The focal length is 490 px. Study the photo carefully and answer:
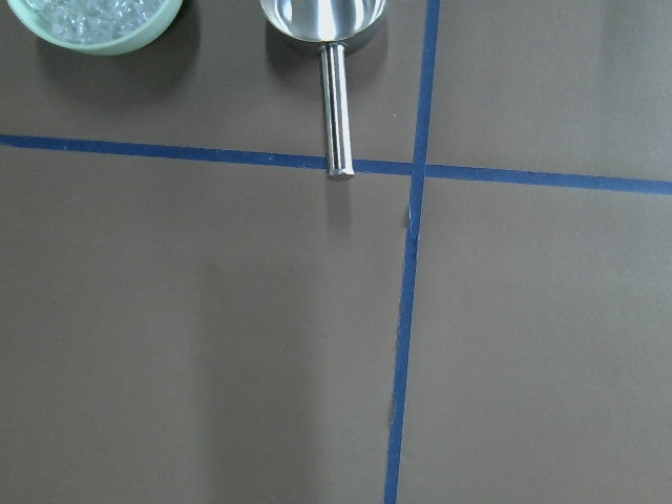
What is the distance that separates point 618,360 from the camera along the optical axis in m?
0.376

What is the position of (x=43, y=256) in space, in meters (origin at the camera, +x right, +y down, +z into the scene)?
(-0.241, 0.005, 0.398)

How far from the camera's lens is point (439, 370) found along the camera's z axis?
38.2cm

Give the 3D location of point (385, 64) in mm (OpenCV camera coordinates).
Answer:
(38, -147, 384)

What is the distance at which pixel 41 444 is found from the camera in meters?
0.398

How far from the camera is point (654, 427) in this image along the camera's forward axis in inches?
14.74

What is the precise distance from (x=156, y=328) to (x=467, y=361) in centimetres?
25.0

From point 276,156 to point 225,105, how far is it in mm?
59

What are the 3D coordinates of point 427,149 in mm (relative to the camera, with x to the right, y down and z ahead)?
(71, -80, 383)

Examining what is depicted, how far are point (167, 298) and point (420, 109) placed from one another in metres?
0.253

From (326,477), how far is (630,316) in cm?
26.9

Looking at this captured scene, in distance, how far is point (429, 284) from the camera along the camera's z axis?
383 millimetres

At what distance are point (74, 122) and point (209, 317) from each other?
7.67 inches

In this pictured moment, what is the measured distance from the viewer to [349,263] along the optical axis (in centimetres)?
38.6

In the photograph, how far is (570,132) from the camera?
378 millimetres

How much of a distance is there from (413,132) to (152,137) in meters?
0.210

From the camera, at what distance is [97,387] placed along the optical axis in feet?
1.297

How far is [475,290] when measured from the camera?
381 mm
